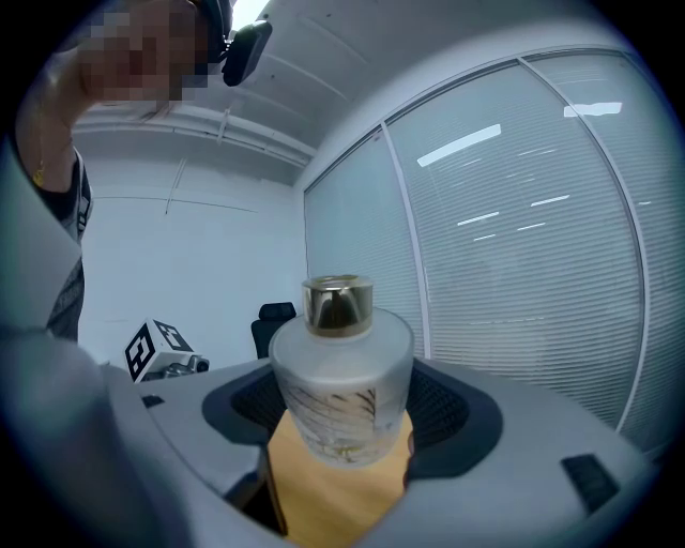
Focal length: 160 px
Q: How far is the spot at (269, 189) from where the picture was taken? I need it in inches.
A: 67.1 in.
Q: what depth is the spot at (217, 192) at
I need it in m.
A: 1.317 m.
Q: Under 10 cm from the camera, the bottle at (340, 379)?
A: Yes.
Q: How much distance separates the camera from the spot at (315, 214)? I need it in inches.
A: 60.8 in.
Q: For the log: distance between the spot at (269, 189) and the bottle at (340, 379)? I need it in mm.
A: 2170 mm.
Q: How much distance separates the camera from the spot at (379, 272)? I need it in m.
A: 1.003 m.
